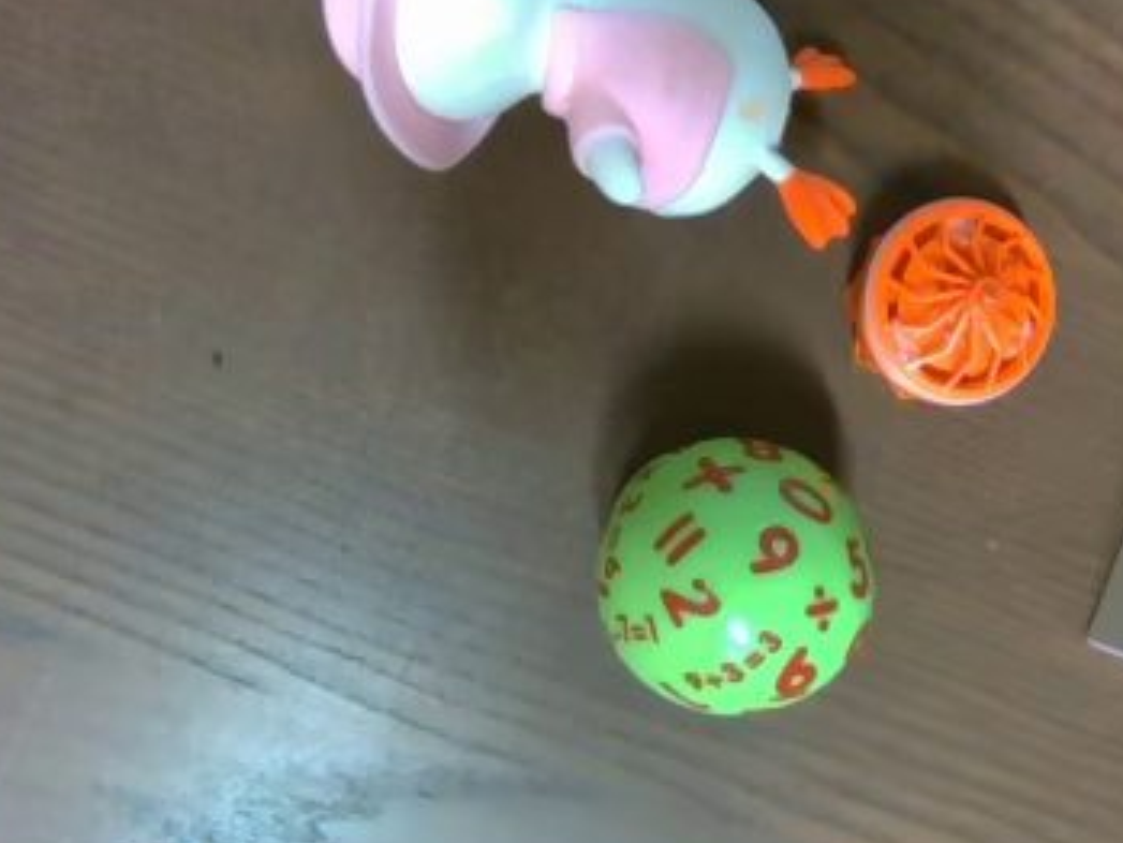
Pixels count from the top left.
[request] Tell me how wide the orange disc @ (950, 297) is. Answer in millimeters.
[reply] 52 millimeters
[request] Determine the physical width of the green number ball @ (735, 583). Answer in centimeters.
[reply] 6.2 centimeters
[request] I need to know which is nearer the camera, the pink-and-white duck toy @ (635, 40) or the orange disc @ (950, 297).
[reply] the pink-and-white duck toy
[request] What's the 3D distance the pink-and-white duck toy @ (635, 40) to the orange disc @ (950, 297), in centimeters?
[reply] 9.9 centimeters
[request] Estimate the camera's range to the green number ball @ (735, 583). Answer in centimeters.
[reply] 22.1 centimeters
